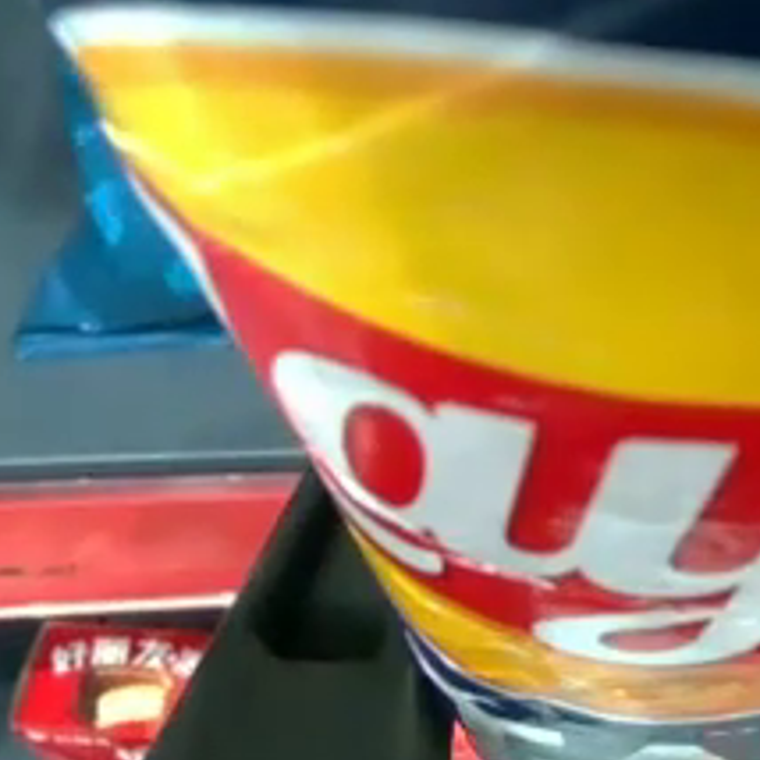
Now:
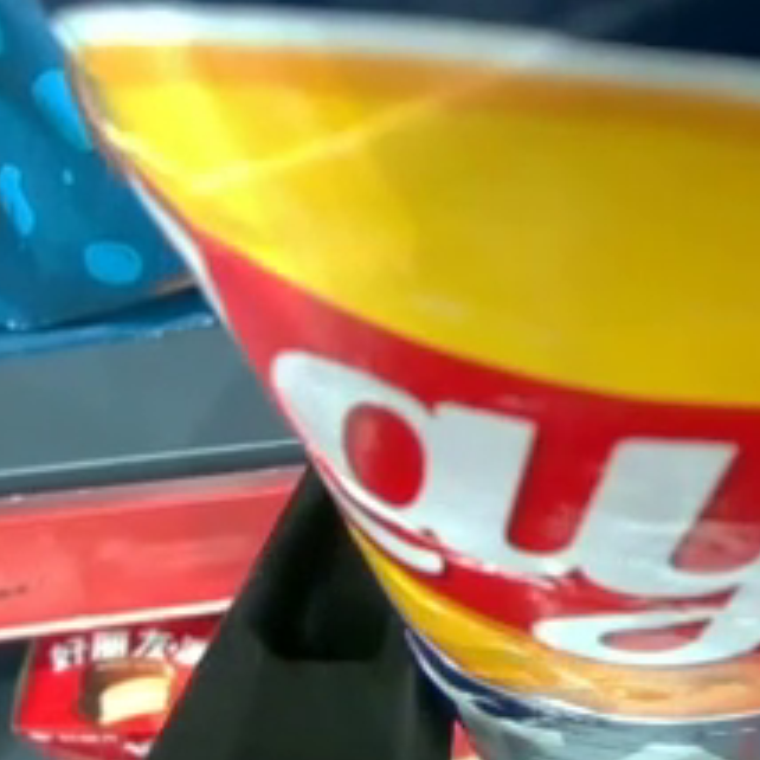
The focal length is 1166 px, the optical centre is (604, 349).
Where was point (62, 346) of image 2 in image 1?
[128, 349]
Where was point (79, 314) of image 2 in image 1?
[148, 320]
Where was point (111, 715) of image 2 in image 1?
[106, 720]
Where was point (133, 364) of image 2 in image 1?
[191, 371]
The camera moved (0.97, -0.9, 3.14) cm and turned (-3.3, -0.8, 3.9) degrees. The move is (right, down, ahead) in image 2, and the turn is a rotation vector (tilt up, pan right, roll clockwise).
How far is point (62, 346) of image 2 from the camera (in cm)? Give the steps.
Same point in image 1: (128, 349)
Lens distortion: small
Without the rotation = (128, 349) rotated by (3.3, 0.8, -3.9) degrees = (145, 314)
Parallax in x = 145 - 62 = 83 px
Pixels from centre = 145 - 604 = -459 px
Depth = (focal length * move right - pixels from centre * move ahead) / parallax = (1166 * 0.97 - (-459) * 3.14) / 83 = (1131.02 - (-1441.26)) / 83 = 2572.28 / 83 = 31.0 cm
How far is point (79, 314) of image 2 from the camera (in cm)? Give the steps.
Same point in image 1: (148, 320)
Lens distortion: small
Without the rotation = (148, 320) rotated by (3.3, 0.8, -3.9) degrees = (162, 284)
Parallax in x = 162 - 79 = 83 px
Pixels from centre = 162 - 604 = -442 px
Depth = (focal length * move right - pixels from centre * move ahead) / parallax = (1166 * 0.97 - (-442) * 3.14) / 83 = (1131.02 - (-1387.88)) / 83 = 2518.9 / 83 = 30.3 cm
